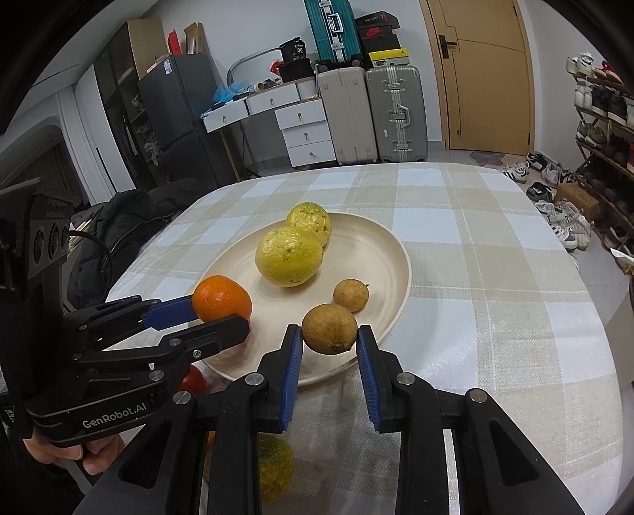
Prompt: Planning a pinch grasp on the small brown round fruit at pixel (329, 328): how wide is it (cm)?
Response: 2.7 centimetres

Prompt: Does the green-yellow fruit at pixel (289, 256) fit in 3.1 centimetres of space side to side? True or false?
Response: False

Prompt: The small brown round fruit at pixel (329, 328) is how far from the camera (cm)?
Response: 11.4 centimetres

Prompt: Which is more close to camera, the cream plate at pixel (361, 251) or the green-yellow fruit at pixel (289, 256)?
Response: The green-yellow fruit

